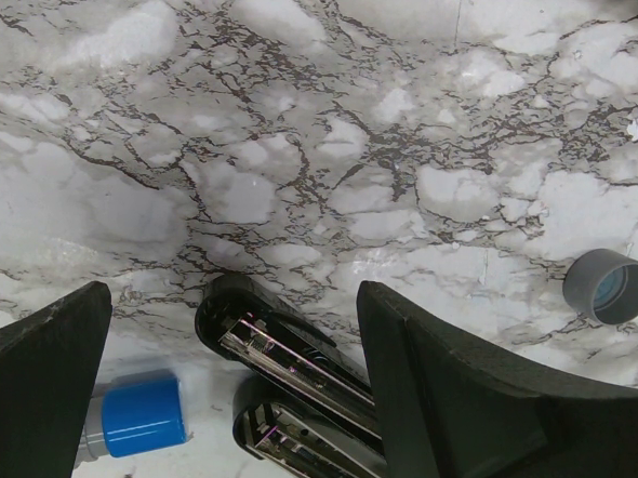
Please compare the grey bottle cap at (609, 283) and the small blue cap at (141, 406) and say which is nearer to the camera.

The small blue cap is nearer the lens.

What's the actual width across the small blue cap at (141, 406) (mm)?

Close to 32 mm.

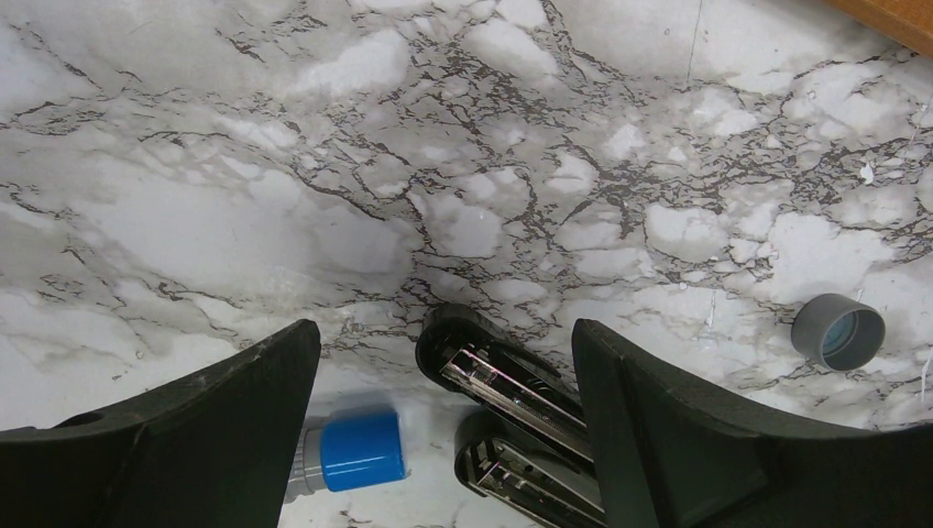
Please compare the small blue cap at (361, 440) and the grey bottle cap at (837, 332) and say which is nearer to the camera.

The small blue cap is nearer the lens.

